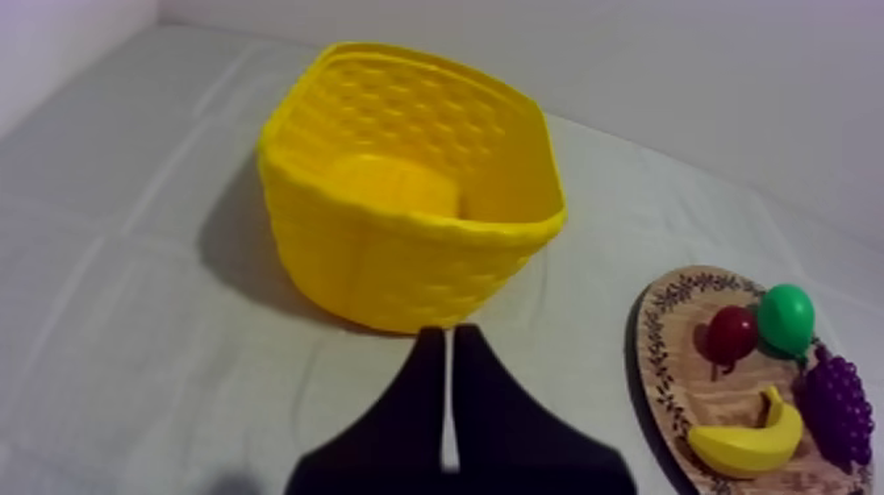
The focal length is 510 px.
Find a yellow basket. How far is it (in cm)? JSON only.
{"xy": [409, 175], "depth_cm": 49.0}
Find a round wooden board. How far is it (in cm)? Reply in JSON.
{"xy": [683, 299], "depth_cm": 46.4}
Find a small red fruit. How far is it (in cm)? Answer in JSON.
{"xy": [732, 336], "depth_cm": 40.2}
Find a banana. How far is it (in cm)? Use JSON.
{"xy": [741, 450], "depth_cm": 30.1}
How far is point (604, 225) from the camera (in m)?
0.548
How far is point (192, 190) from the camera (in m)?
0.411
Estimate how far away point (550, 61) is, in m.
0.681
